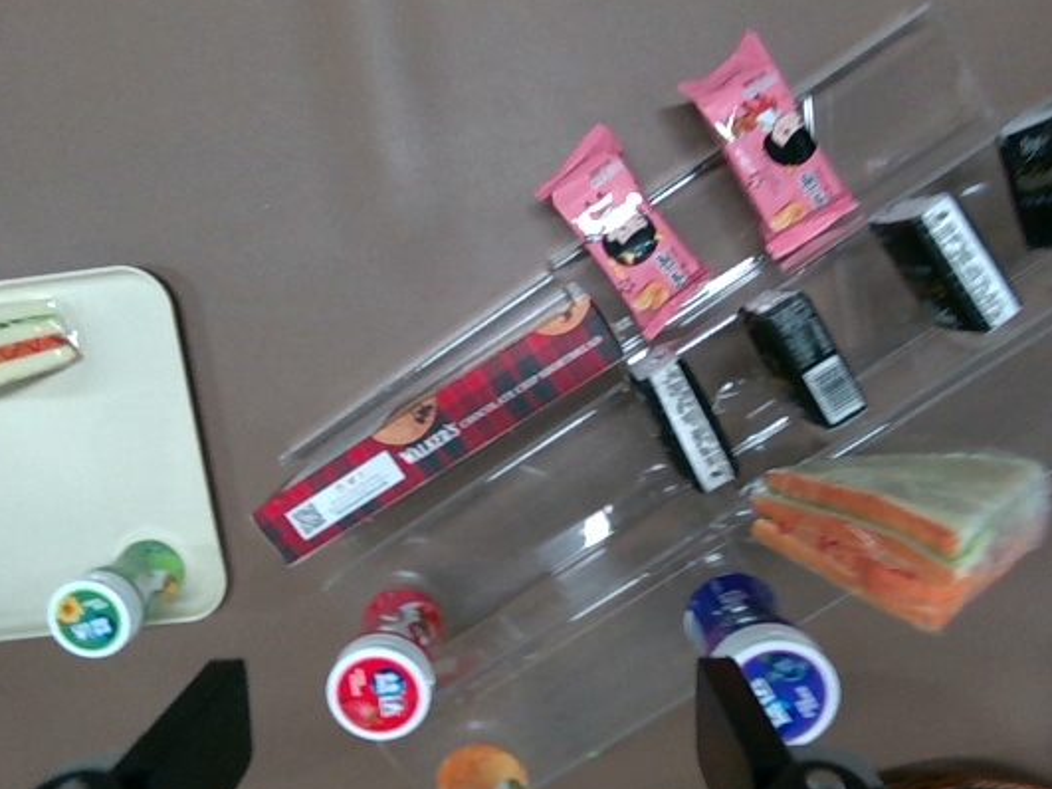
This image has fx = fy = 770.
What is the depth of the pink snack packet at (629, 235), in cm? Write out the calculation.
Real size ≈ 11.4 cm
Edge pixels: (569, 157), (681, 303)
Size in the image = √((681 − 569)² + (303 − 157)²) = 184 px
Depth = focal length × real size / size in the image = 770 × 11.4 / 184 = 47.7 cm
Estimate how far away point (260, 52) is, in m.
0.511
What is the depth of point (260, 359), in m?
0.546
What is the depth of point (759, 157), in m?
0.455
